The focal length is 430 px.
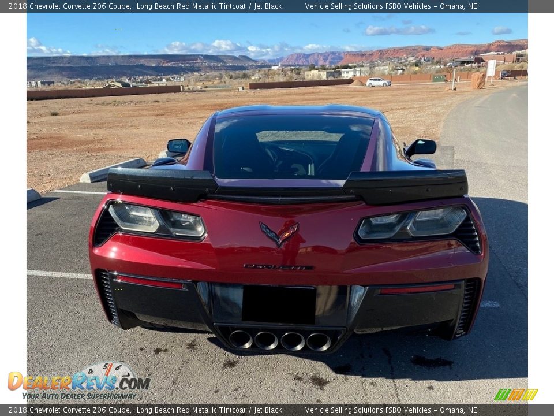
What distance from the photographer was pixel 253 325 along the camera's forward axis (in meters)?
2.13

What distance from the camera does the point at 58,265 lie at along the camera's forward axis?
4.01m

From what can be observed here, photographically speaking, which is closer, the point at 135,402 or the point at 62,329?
the point at 135,402

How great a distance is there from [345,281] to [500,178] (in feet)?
19.9

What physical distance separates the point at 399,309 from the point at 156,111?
96.6 ft

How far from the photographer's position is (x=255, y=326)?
2.13 meters

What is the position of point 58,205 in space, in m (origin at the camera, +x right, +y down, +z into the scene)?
(-3.03, -0.03, 5.99)

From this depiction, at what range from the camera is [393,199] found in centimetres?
208

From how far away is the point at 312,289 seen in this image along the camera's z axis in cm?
208

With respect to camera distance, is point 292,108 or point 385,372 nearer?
point 385,372

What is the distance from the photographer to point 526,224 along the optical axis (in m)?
4.84

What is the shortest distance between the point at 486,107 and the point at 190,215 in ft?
74.5

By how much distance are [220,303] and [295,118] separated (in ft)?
5.37

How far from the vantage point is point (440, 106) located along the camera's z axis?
2361cm

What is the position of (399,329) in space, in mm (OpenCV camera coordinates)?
(633, 624, 2227)

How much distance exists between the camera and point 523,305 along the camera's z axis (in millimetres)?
3148

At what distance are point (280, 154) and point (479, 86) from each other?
4530 cm

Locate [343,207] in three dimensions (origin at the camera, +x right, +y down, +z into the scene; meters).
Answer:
(0.32, 0.00, 2.08)

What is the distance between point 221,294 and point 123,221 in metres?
0.67

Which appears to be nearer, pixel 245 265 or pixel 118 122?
pixel 245 265

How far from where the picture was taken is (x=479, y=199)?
19.0ft

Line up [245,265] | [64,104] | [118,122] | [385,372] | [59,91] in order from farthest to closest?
[59,91] > [64,104] > [118,122] > [385,372] > [245,265]

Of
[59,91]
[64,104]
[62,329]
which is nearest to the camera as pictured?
[62,329]
